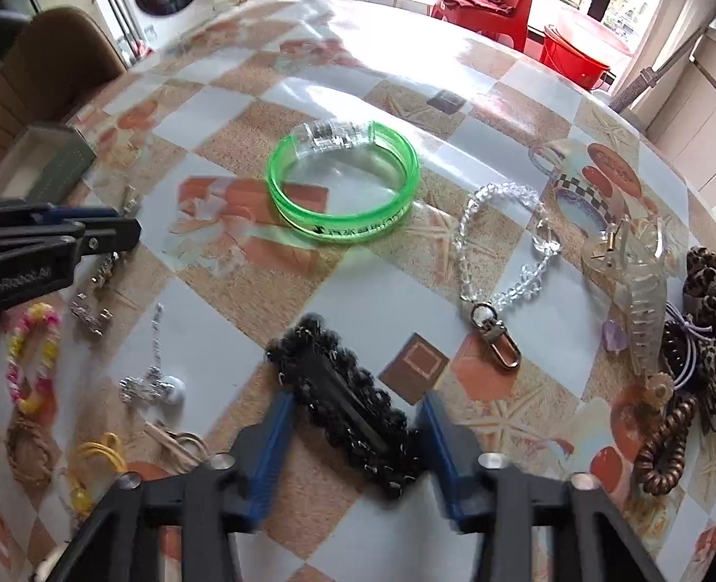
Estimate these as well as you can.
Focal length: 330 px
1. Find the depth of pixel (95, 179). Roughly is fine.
Estimated at 18 centimetres.
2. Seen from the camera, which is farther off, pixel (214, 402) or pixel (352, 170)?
I think pixel (352, 170).
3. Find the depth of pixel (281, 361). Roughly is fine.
12 centimetres from the camera.
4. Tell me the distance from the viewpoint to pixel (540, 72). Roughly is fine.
Pixel (540, 72) sits about 21 centimetres away.
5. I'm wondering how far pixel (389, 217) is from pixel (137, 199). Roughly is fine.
About 16 centimetres apart.
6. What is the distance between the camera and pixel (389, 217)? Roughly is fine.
Its depth is about 15 centimetres.
